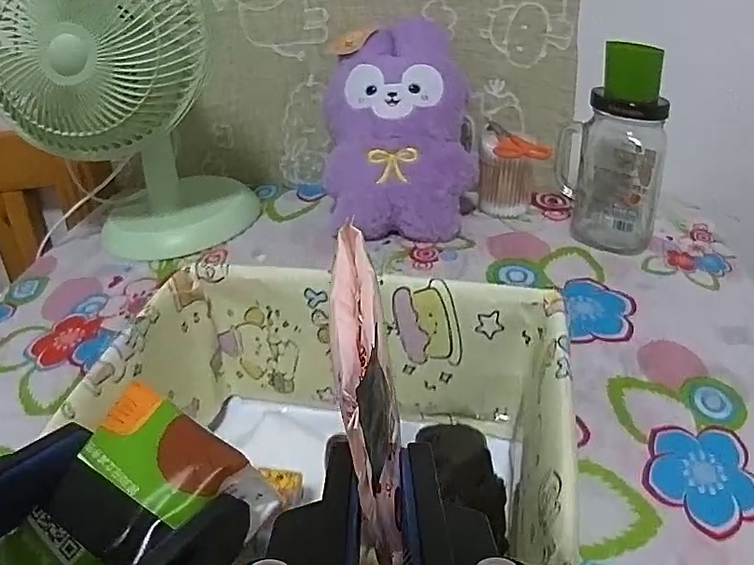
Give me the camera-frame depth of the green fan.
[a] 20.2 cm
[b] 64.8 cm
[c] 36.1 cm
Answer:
c
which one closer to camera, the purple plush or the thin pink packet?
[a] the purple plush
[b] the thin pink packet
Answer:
b
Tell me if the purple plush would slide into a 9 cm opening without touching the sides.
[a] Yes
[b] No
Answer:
b
